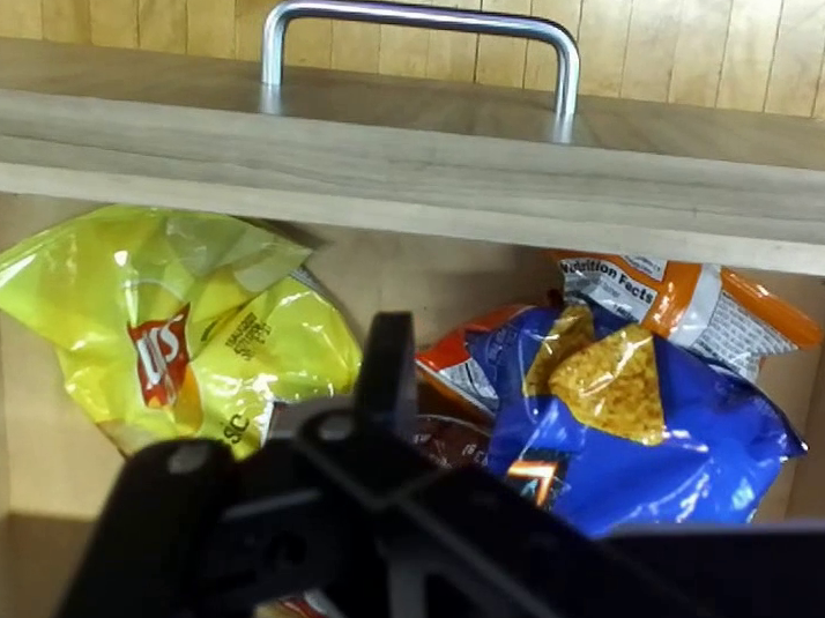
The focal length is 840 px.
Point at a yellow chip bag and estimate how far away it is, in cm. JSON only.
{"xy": [128, 303], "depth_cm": 30.2}
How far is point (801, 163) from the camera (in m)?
0.230
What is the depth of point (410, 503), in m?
0.092
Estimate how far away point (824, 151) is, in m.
0.257
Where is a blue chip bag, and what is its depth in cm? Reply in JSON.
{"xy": [671, 451], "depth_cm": 26.3}
